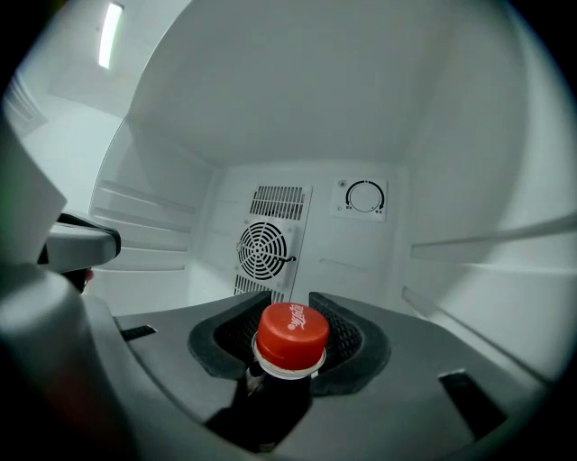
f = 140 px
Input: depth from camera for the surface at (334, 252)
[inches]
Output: approx. 11.1 in
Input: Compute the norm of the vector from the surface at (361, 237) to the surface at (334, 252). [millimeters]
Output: approx. 66 mm
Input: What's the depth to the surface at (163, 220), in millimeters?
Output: approx. 364 mm
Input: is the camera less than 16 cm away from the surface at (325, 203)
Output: nope
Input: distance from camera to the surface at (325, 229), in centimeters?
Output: approx. 29.9 cm
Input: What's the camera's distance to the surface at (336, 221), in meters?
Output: approx. 0.293 m
